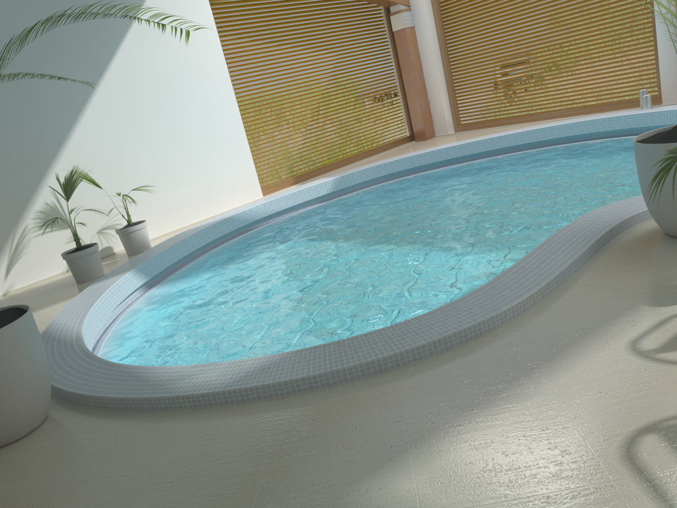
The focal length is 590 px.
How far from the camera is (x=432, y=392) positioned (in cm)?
269

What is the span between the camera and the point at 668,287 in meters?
3.13

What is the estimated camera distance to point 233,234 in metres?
8.42

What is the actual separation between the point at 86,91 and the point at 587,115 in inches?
303

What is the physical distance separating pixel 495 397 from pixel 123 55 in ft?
24.0

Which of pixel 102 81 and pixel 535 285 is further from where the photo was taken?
pixel 102 81

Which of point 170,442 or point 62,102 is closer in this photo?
point 170,442

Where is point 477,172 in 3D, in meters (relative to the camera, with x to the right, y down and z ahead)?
(2.08, -1.22, 8.79)

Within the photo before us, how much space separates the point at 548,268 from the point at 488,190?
13.4 ft

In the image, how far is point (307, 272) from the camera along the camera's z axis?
5923mm

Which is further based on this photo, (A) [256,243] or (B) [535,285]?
(A) [256,243]

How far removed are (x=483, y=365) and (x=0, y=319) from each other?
257 cm

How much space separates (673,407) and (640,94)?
7910 mm

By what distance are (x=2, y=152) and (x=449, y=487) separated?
695 centimetres

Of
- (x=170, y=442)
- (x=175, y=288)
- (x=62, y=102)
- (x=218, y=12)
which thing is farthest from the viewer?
(x=218, y=12)

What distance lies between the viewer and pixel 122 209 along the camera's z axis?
804cm

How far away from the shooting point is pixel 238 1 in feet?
31.7

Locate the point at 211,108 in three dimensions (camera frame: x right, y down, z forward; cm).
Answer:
(-193, -221, 889)

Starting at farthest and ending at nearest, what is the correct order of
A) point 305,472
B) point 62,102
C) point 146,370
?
1. point 62,102
2. point 146,370
3. point 305,472

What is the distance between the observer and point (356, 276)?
5.40 meters

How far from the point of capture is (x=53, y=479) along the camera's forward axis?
108 inches

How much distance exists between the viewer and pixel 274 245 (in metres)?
7.41

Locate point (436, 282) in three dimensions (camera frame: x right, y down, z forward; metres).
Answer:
(0.80, 0.23, 4.78)
